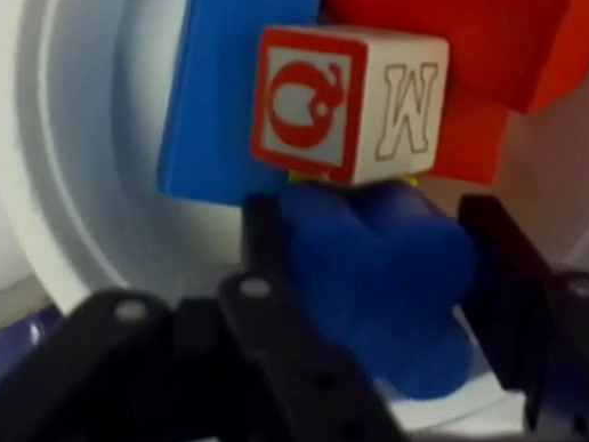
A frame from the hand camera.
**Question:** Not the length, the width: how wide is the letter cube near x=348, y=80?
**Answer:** approx. 4.3 cm

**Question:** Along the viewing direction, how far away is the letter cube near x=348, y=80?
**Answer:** approx. 17.6 cm

